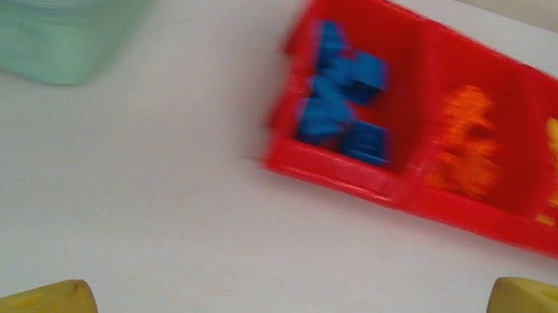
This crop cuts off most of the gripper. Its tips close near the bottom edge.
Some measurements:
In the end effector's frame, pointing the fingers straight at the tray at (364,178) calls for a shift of 6 centimeters to the right and 8 centimeters down.
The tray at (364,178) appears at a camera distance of 31 centimeters.
